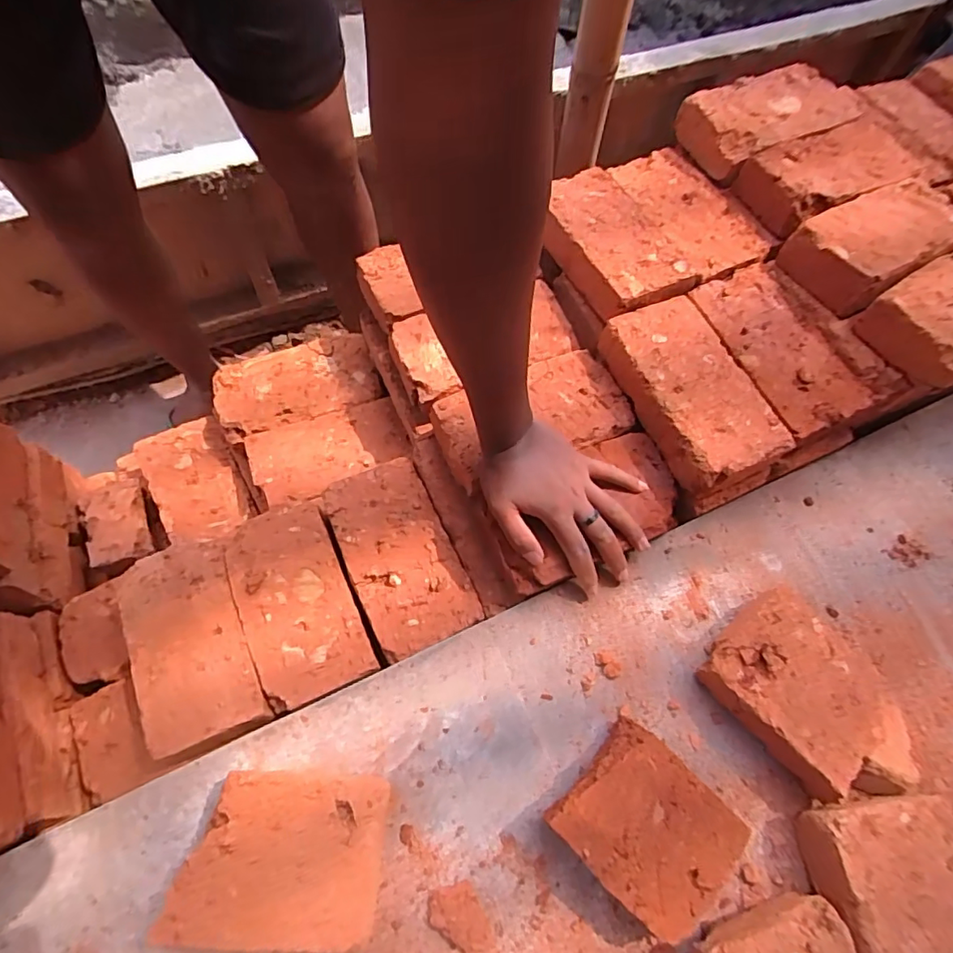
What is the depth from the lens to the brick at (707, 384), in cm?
56.5
